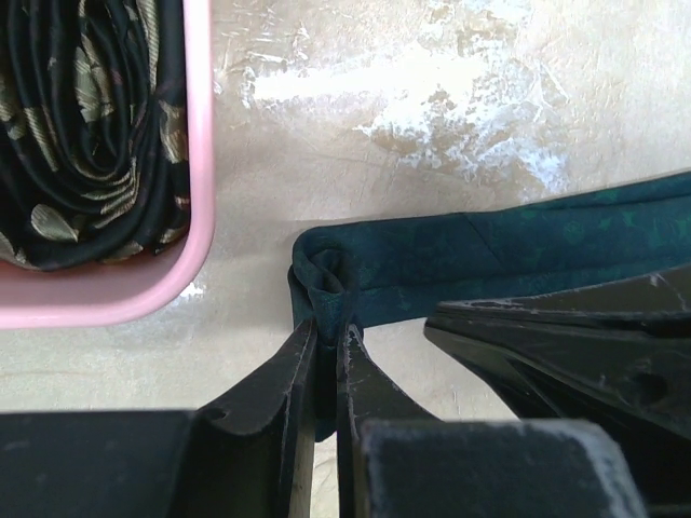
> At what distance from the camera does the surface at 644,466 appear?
The depth is 105 millimeters.
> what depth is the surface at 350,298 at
Close to 151 millimeters.
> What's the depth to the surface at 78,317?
It's roughly 99 millimeters from the lens.
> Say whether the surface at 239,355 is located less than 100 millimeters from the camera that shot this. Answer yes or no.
No
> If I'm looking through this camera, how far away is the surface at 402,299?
Maybe 206 millimeters.
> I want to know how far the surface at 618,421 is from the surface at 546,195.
Approximately 138 millimeters.
